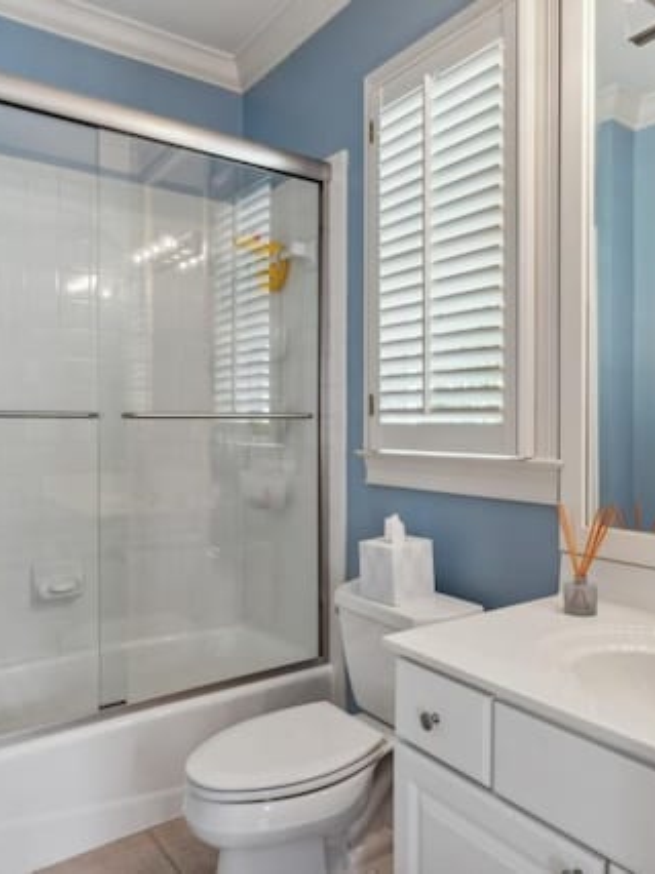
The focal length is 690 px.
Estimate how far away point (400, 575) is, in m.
1.778
